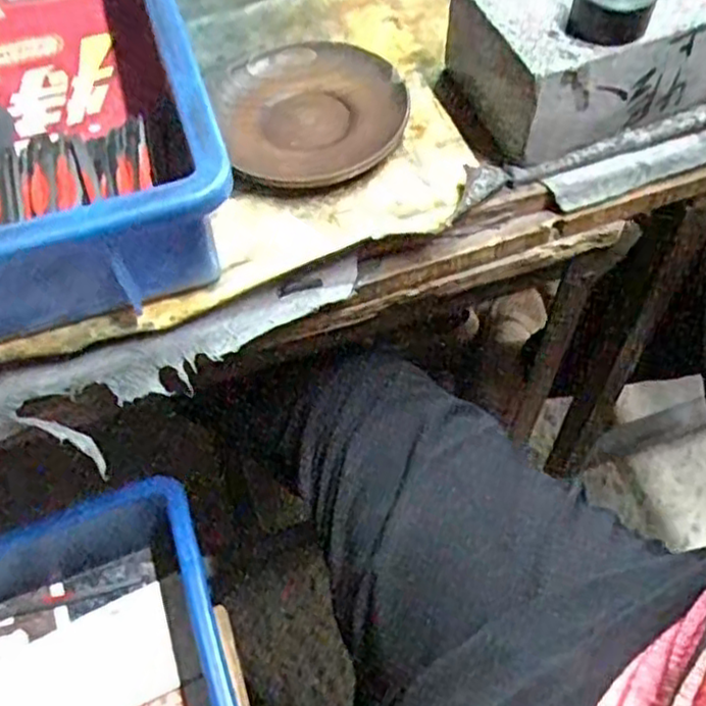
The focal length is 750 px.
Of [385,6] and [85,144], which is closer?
[85,144]

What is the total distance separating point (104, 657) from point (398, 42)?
17.43 inches

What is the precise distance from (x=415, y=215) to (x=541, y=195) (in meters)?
0.070

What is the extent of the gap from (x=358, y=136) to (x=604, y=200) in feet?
0.463

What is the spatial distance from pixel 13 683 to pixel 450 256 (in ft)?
1.296

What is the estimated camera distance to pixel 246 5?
0.497m

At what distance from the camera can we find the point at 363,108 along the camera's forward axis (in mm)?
429

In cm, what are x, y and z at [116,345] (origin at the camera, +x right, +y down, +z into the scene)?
(-11.6, -0.4, 36.6)

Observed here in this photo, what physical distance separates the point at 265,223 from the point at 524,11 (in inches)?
6.74

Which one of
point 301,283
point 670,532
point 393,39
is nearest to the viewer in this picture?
point 301,283

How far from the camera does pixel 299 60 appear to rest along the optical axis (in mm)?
451

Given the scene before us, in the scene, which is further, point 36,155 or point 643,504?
point 643,504

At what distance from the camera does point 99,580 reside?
52.6 centimetres

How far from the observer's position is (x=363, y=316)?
1.358 ft

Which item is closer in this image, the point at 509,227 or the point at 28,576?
the point at 509,227

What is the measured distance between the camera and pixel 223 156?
30.6 cm

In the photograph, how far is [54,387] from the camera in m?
0.366

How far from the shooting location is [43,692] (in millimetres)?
486

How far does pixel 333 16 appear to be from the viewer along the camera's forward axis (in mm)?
499

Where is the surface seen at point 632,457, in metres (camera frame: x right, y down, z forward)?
(0.337, 0.126, 0.900)

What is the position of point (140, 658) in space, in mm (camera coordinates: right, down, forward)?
(-141, 202, 493)

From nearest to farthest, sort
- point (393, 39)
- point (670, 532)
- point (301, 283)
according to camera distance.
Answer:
1. point (301, 283)
2. point (393, 39)
3. point (670, 532)
